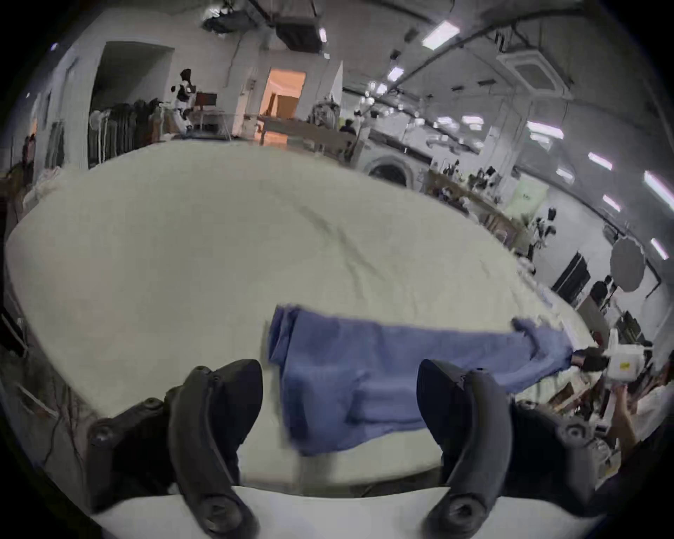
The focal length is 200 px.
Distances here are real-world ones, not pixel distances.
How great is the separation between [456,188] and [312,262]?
1858 mm

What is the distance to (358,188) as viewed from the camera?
670 mm

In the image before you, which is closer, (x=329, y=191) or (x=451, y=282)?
(x=451, y=282)

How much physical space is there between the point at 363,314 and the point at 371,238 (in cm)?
19.8

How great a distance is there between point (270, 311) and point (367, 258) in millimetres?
187

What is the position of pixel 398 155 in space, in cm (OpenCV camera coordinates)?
(49.2, -91.9, 138.5)

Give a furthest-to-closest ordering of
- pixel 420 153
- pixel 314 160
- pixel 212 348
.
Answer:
1. pixel 420 153
2. pixel 314 160
3. pixel 212 348

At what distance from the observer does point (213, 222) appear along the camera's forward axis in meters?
0.27

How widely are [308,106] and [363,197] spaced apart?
6.20 metres

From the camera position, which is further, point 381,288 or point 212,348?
point 381,288

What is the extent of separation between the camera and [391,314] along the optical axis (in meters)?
0.25

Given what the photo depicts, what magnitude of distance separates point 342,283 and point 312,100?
6601mm

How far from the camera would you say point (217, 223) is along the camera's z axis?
270 millimetres

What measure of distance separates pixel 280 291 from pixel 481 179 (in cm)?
503.7

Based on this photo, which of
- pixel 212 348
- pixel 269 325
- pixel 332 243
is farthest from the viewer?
pixel 332 243

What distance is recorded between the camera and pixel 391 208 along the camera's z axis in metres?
0.60

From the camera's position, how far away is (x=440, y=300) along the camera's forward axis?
12.19 inches

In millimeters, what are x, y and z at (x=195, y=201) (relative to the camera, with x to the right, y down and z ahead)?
(-260, -126, 292)

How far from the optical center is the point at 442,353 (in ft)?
0.74

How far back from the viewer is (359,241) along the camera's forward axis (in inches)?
14.27

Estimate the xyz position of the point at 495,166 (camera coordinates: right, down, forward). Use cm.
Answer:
(514.0, -336.9, 461.1)

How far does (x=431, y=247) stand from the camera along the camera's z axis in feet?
1.54
